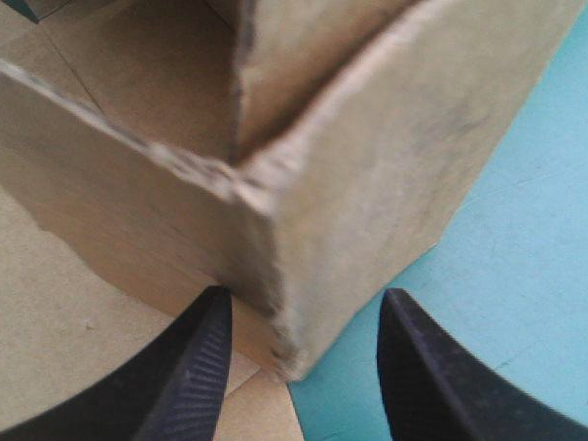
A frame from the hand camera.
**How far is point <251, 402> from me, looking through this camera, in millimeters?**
226 mm

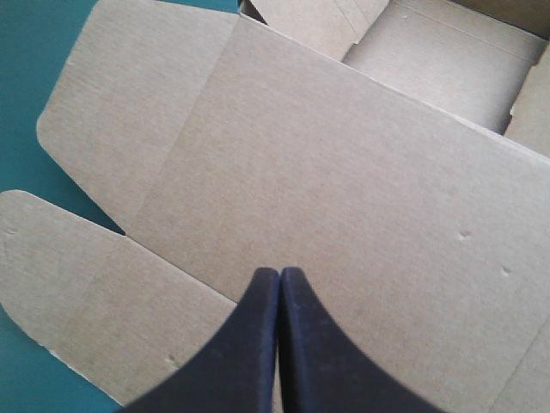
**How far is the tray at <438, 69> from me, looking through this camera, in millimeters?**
396 mm

